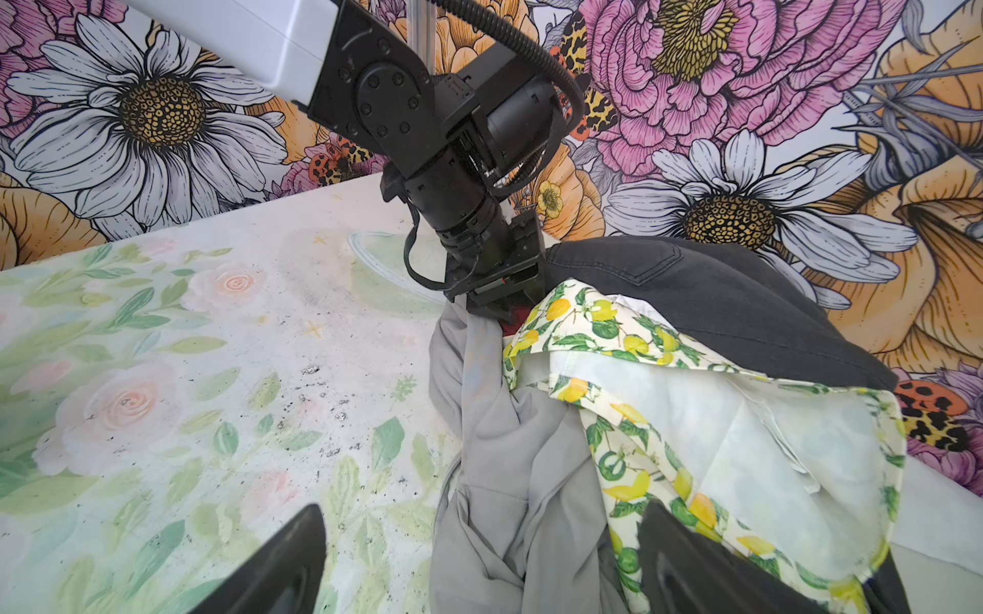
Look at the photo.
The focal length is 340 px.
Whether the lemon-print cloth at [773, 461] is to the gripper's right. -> yes
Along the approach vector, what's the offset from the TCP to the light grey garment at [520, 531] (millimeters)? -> 110 mm
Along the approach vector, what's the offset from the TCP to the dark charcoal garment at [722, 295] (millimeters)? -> 260 mm
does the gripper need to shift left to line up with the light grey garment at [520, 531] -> no
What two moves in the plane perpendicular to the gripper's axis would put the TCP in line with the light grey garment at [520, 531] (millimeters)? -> right: 32 mm; down: 169 mm
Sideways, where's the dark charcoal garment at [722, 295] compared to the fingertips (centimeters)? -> right: 24.8 cm
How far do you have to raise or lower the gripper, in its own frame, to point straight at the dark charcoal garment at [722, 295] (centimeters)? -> down: 4.5 cm
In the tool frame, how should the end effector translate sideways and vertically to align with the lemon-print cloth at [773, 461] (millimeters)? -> right: 217 mm; down: 110 mm
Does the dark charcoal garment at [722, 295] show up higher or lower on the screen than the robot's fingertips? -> higher
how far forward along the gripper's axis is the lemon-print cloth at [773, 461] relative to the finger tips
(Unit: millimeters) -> 119 mm
